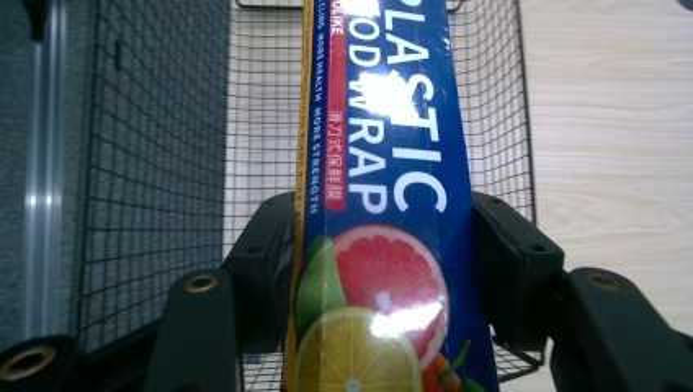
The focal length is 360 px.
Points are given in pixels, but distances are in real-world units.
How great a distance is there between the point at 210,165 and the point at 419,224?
30.2 cm

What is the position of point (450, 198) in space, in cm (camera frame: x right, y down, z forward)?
(2.6, 0.1, 9.1)

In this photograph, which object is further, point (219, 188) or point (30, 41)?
point (30, 41)

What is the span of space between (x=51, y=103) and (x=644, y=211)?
1.377 metres

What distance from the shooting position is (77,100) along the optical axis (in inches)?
41.03

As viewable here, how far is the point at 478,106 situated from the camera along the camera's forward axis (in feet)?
1.288

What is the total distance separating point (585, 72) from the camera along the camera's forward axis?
0.406m

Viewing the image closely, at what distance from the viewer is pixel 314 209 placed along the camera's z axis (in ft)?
0.272

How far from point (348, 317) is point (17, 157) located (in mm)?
1329

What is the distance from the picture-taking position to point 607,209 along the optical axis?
1.282 feet

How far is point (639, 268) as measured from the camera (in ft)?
1.266

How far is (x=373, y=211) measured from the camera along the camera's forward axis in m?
0.084

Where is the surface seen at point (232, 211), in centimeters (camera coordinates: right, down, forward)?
(-11.8, 1.6, 36.7)

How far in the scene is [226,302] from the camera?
6.3 cm

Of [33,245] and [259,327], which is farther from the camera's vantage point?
[33,245]

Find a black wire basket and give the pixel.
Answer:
(156,164)

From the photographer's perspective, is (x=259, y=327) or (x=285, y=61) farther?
(x=285, y=61)

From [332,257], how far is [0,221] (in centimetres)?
129.4
